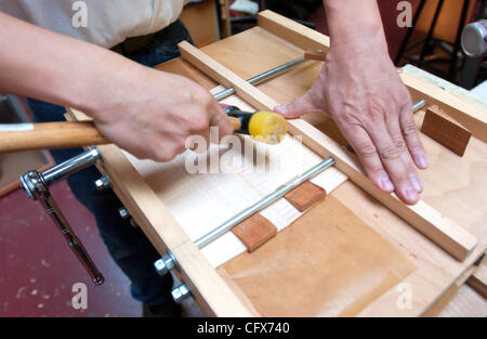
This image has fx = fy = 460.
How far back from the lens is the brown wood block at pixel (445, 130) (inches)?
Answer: 21.3 in
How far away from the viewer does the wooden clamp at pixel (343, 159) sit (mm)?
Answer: 518 mm
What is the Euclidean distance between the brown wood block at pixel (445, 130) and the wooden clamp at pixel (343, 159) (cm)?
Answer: 13.3 cm
